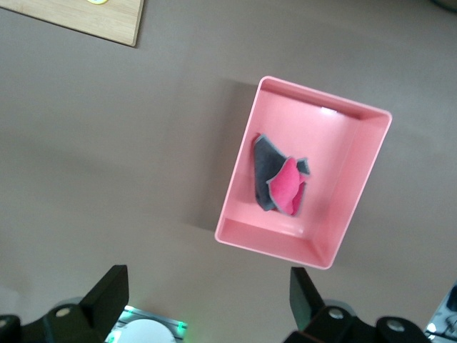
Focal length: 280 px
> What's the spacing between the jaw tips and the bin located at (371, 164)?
Looks like 43.5 centimeters.
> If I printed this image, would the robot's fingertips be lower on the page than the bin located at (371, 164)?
Yes.
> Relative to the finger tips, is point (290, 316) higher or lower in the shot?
In the shot, point (290, 316) appears lower than the finger tips.
